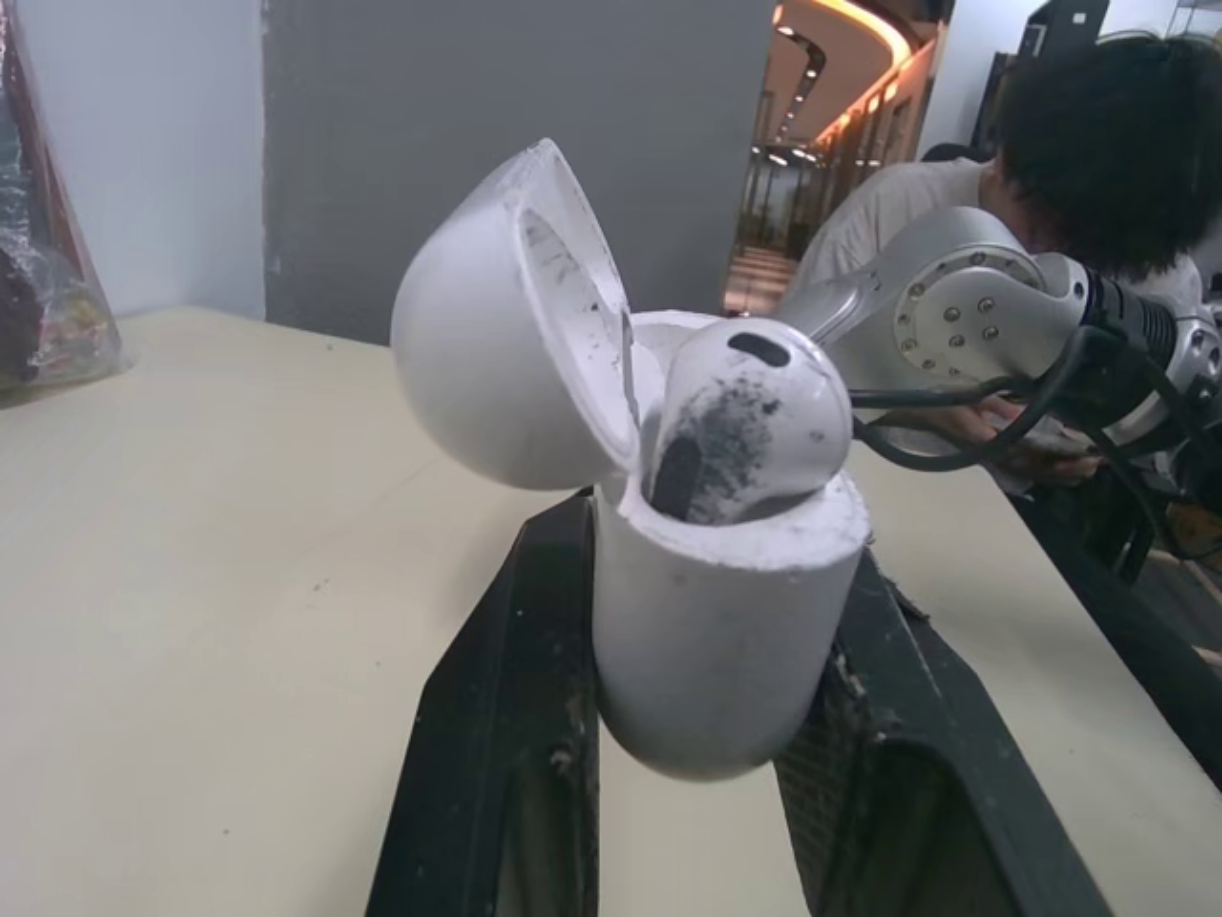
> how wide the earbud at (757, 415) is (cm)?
1.5
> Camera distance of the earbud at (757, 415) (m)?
0.058
